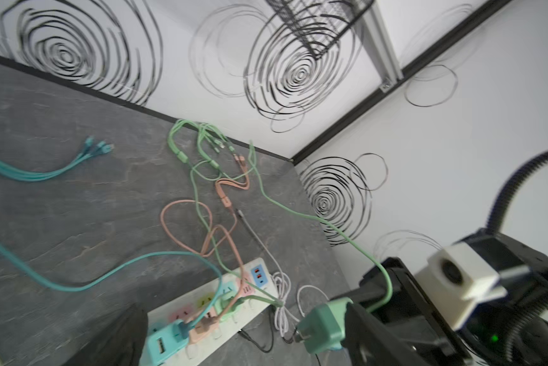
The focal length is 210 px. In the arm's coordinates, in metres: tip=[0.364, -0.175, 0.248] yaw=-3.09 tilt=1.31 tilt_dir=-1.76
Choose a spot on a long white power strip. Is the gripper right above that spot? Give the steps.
Long white power strip: at (188, 304)
Where the gripper would land: (99, 365)
Offset right in the picture ≈ 0.076 m
Offset up in the picture ≈ 0.064 m
Picture right, in the arm's axes = (cos(yaw), sin(yaw)) = (cos(-3.09), sin(-3.09)) = (-0.999, -0.052)
Picture up, in the arm's axes = (-sin(yaw), cos(yaw)) = (0.052, -0.999)
Move = offset right * picture right + offset up * picture up = 0.076 * (-0.999, -0.052) + 0.064 * (0.052, -0.999) = (-0.073, -0.068) m
Goal = tip + move = (0.364, -0.175) + (-0.073, -0.068) = (0.291, -0.243) m
Distance to move = sqrt((-0.073)^2 + (-0.068)^2) = 0.100 m
Lined up (within 0.02 m)? 0.100 >= 0.02, so no
